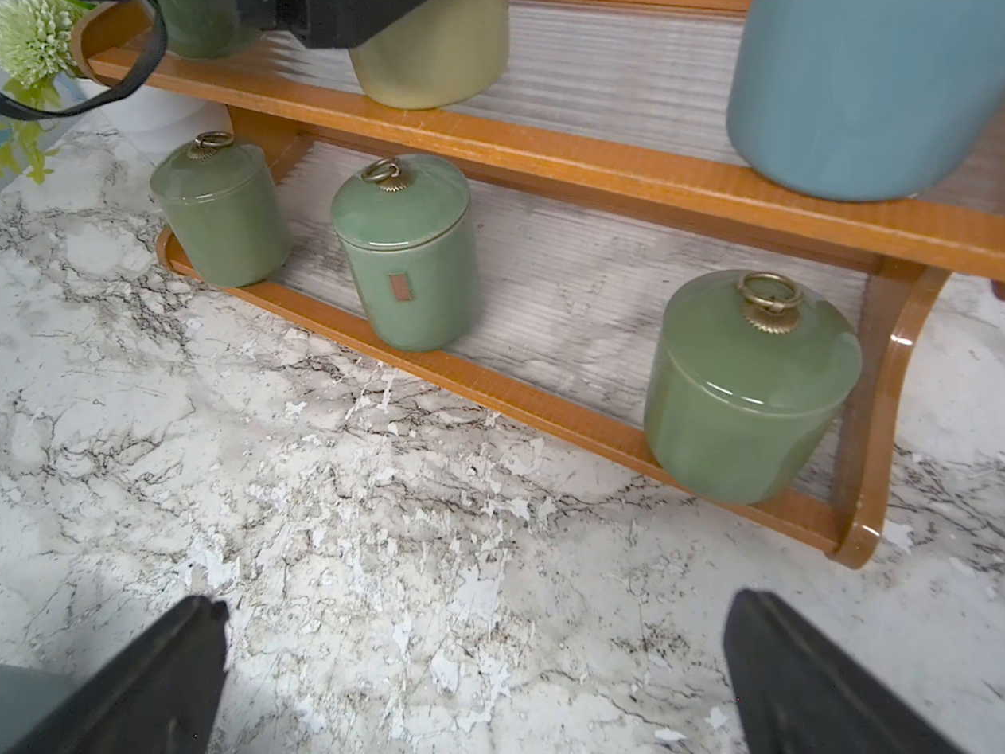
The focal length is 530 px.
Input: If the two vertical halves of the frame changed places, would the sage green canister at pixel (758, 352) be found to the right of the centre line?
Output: no
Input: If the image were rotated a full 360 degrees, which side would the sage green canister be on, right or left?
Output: right
